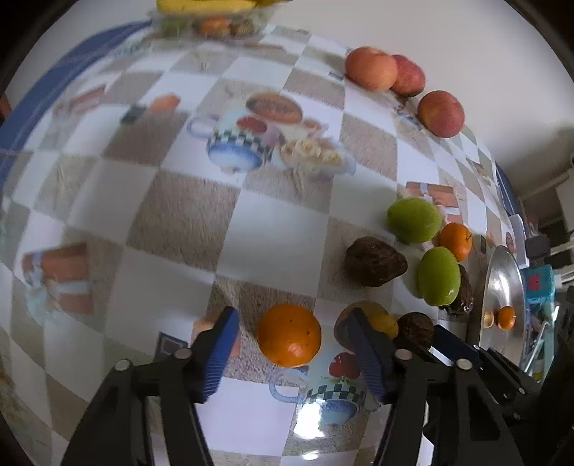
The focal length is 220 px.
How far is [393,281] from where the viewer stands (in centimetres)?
16.4

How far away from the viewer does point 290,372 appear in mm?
125

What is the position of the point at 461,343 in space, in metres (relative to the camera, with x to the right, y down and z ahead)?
(0.135, 0.072, 0.124)

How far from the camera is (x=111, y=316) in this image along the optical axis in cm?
10.1

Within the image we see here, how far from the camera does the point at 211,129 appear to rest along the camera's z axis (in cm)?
15.0

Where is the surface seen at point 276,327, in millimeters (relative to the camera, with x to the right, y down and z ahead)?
(-7, 37, 105)

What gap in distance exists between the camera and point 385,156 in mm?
191

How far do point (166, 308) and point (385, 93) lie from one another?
0.372 m

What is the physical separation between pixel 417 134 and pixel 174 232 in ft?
0.964

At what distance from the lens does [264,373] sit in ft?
0.397

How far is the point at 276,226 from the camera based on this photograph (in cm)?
14.7

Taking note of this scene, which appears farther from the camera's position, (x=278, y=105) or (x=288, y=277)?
(x=278, y=105)

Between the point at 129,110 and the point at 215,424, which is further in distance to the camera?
the point at 129,110

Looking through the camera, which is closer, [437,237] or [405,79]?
[437,237]

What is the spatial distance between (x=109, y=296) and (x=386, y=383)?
6.14 inches

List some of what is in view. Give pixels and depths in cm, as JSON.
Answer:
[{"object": "orange", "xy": [289, 335], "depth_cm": 10.3}, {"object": "checked tablecloth", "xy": [172, 222], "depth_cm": 12.8}]

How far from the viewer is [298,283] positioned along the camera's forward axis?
142 millimetres

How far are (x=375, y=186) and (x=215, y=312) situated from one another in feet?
0.533
